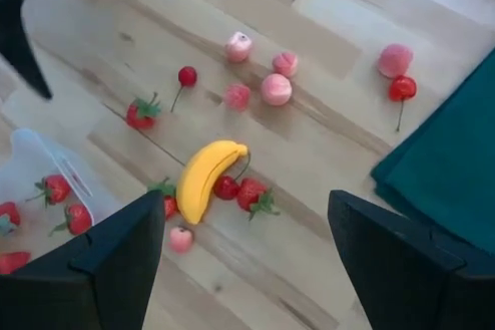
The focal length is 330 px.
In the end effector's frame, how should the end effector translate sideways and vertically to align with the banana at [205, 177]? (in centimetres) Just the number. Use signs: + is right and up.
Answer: (-3.1, -8.6)
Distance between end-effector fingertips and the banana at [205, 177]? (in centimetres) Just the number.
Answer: 22.1
